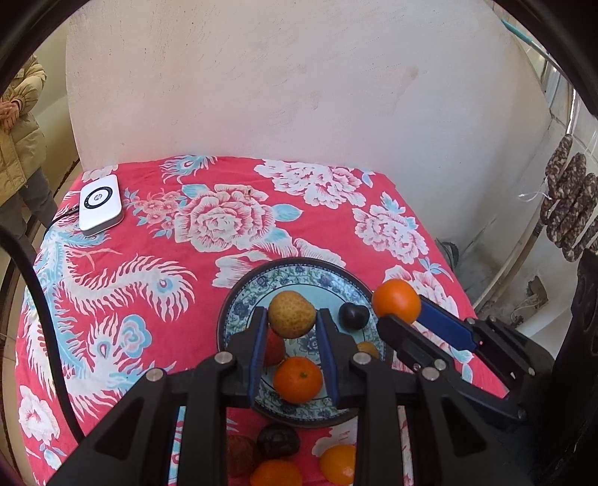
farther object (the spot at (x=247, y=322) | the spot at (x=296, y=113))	The spot at (x=296, y=113).
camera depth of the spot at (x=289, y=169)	0.337m.
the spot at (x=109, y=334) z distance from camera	0.139m.
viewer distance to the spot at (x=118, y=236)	0.195m.
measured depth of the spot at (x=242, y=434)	0.124m.
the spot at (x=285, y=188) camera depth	0.307m.
